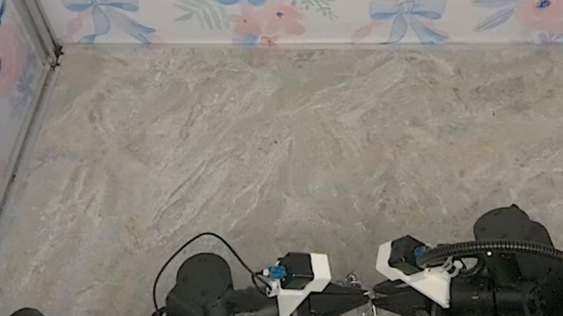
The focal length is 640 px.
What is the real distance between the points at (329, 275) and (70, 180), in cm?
56.5
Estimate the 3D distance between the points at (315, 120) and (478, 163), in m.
0.287
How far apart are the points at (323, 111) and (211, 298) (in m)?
0.539
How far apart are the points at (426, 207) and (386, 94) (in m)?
0.241
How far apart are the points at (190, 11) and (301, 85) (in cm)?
25.3
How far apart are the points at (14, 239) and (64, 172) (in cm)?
13.0
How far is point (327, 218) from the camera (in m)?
1.002
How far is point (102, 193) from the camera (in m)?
1.035
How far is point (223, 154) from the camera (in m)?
1.078
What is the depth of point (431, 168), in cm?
106.4
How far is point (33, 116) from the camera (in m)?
1.192
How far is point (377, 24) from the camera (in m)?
1.233
